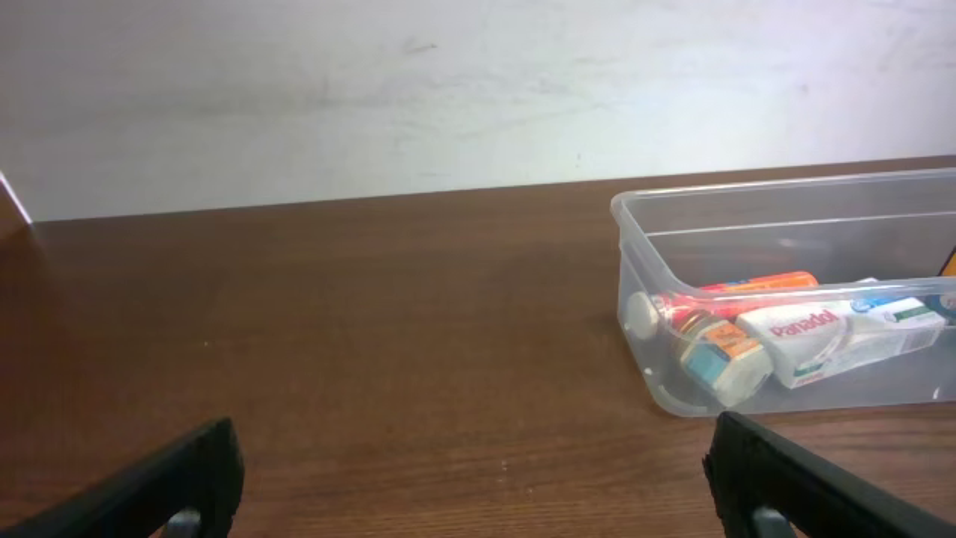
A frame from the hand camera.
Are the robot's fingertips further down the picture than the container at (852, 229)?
yes
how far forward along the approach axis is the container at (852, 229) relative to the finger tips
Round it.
~27 cm
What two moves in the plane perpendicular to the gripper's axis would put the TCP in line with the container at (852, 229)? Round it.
right 28 cm, down 6 cm
